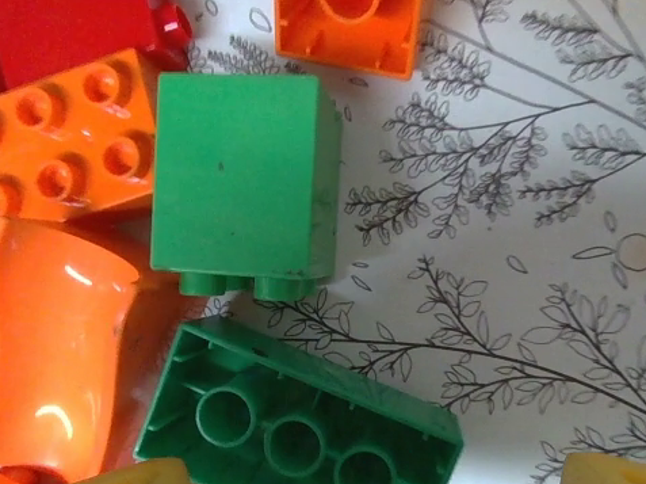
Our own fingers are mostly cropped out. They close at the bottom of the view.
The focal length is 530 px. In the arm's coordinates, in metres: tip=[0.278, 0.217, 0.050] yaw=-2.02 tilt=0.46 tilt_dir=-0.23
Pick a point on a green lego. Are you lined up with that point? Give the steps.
Green lego: pixel (276, 429)
Spot straight below the gripper: (383, 450)
Error right in the image ≈ -0.022 m
Error up in the image ≈ 0.005 m
Image right, in the arm's axes = (cos(yaw), sin(yaw)) = (cos(-2.02), sin(-2.02)) = (-0.434, -0.901)
Image up, in the arm's axes = (-sin(yaw), cos(yaw)) = (0.901, -0.434)
Move = error right × image right + error up × image up = -0.022 × (-0.434, -0.901) + 0.005 × (0.901, -0.434) = (0.014, 0.018) m
Target = tip + move = (0.278, 0.217) + (0.014, 0.018) = (0.292, 0.235) m
Distance to move = √(0.014² + 0.018²) = 0.023 m
Lined up (within 0.02 m)? 0.023 ≥ 0.02, so no
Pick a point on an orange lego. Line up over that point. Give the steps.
Orange lego: pixel (348, 8)
Spot straight below the gripper: (383, 450)
Error right in the image ≈ -0.006 m
Error up in the image ≈ 0.095 m
Image right, in the arm's axes = (cos(yaw), sin(yaw)) = (cos(-2.02), sin(-2.02)) = (-0.434, -0.901)
Image up, in the arm's axes = (-sin(yaw), cos(yaw)) = (0.901, -0.434)
Move = error right × image right + error up × image up = -0.006 × (-0.434, -0.901) + 0.095 × (0.901, -0.434) = (0.088, -0.036) m
Target = tip + move = (0.278, 0.217) + (0.088, -0.036) = (0.366, 0.181) m
Distance to move = √(0.088² + (-0.036)²) = 0.095 m
Lined up before moving (within 0.02 m)? 0.095 ≥ 0.02, so no
